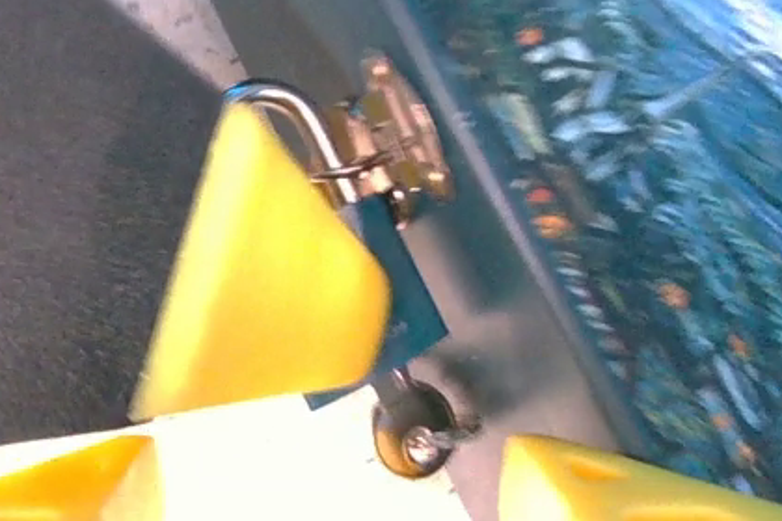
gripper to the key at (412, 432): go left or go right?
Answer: right
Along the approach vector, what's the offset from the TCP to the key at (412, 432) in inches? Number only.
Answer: 0.5
